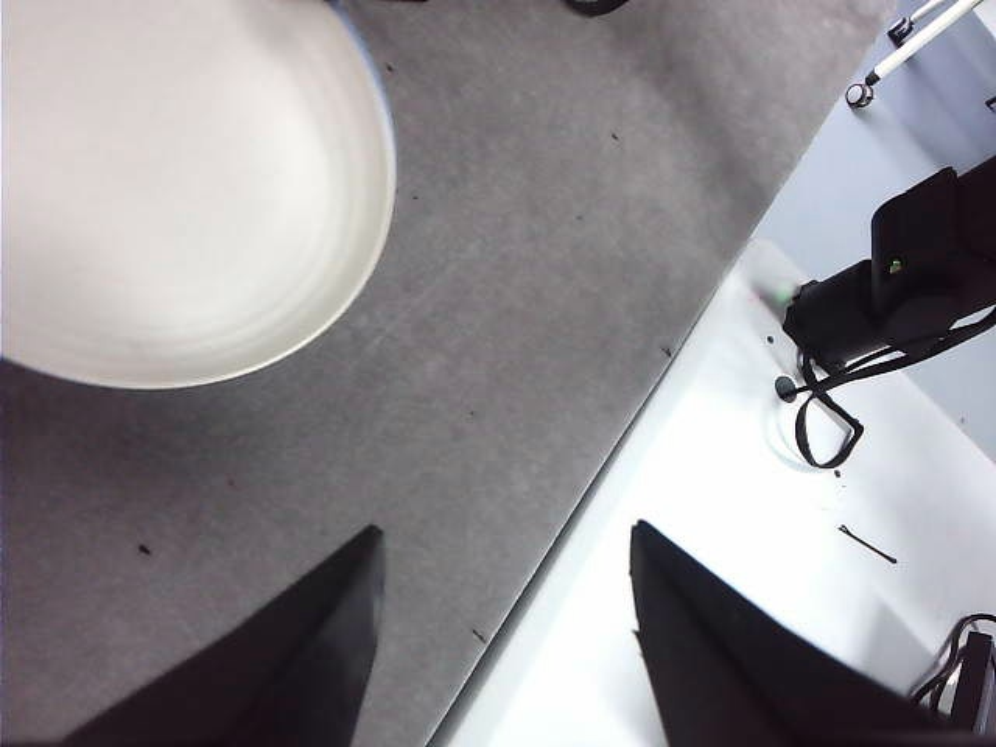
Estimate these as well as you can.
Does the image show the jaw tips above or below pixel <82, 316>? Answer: In the image, the jaw tips are below pixel <82, 316>.
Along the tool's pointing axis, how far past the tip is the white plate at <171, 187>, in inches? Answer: Still 6.9 in.
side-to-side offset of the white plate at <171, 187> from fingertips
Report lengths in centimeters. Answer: Estimate: 13.0 cm left.
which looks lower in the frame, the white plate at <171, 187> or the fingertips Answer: In the frame, the fingertips appear lower than the white plate at <171, 187>.
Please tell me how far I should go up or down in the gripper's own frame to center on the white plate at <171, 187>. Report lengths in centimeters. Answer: Shift 4.3 cm up.
